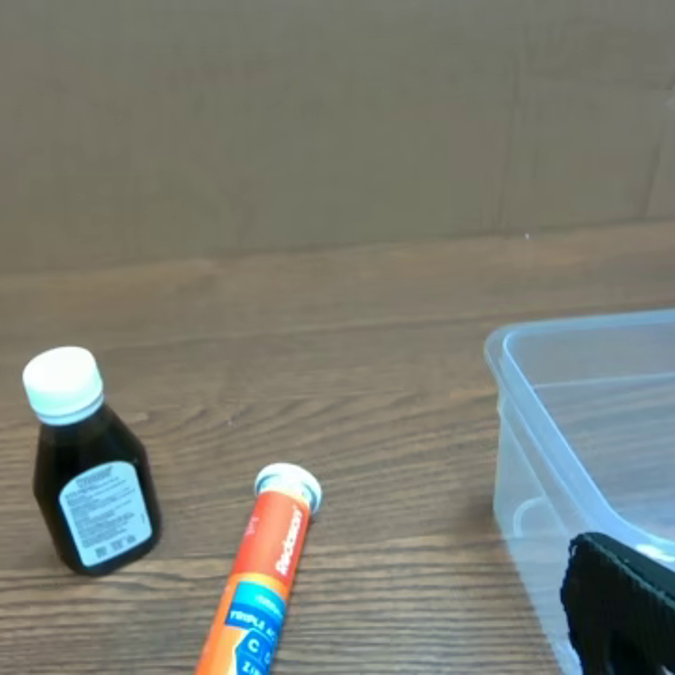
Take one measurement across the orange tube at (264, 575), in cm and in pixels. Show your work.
Real span ~ 2.5 cm
Edges: (234, 566), (291, 584)
Span in the image = sqrt((291 - 234)**2 + (584 - 566)**2) = 60 px
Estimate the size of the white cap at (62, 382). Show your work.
Real span ~ 3.3 cm
Edges: (51, 349), (75, 420)
Span in the image = sqrt((75 - 51)**2 + (420 - 349)**2) = 75 px
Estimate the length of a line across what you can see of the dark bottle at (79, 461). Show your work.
Real span ~ 4.6 cm
Edges: (34, 479), (135, 439)
Span in the image = sqrt((135 - 34)**2 + (479 - 439)**2) = 109 px
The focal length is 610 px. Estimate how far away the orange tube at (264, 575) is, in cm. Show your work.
Depth = focal length * real span / span in the image = 610 * 2.5 / 60 = 25.4 cm
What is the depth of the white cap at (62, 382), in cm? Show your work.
Depth = focal length * real span / span in the image = 610 * 3.3 / 75 = 26.8 cm
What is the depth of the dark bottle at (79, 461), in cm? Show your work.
Depth = focal length * real span / span in the image = 610 * 4.6 / 109 = 25.7 cm
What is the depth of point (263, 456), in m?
0.36
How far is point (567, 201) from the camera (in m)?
0.59
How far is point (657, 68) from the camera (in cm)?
53.1
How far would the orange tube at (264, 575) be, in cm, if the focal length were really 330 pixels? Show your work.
Depth = focal length * real span / span in the image = 330 * 2.5 / 60 = 13.8 cm
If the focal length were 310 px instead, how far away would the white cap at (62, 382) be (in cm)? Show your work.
Depth = focal length * real span / span in the image = 310 * 3.3 / 75 = 13.6 cm
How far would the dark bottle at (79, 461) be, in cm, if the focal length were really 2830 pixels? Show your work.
Depth = focal length * real span / span in the image = 2830 * 4.6 / 109 = 119.4 cm
